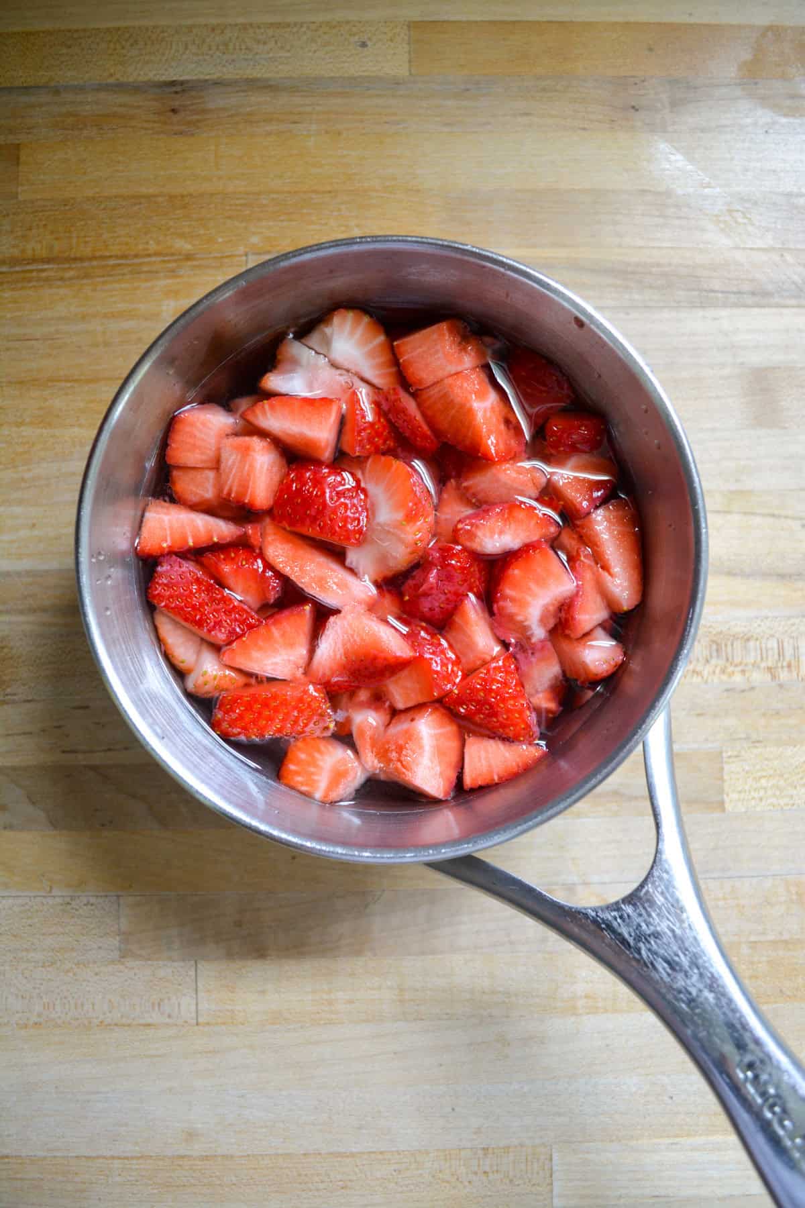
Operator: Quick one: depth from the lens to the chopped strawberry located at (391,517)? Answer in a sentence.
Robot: From the viewpoint of this photo, the chopped strawberry located at (391,517) is 35.9cm away.
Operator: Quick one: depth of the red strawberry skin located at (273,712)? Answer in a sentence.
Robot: From the viewpoint of this photo, the red strawberry skin located at (273,712) is 35.8cm away.
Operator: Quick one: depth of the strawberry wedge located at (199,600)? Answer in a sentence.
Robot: From the viewpoint of this photo, the strawberry wedge located at (199,600) is 36.2cm away.
